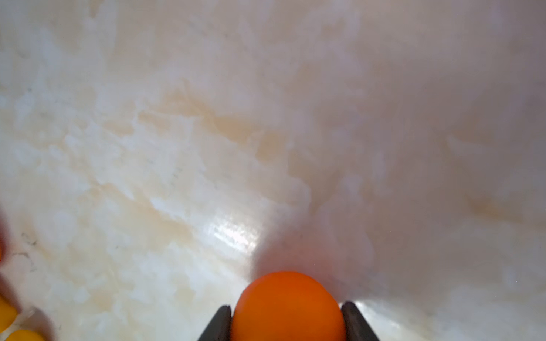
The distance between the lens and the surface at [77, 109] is 11.2 centimetres.
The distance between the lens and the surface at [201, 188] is 10.5 centimetres.
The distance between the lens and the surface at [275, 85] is 8.8 centimetres.
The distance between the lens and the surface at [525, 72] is 6.9 centimetres.
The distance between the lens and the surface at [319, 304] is 8.0 centimetres.
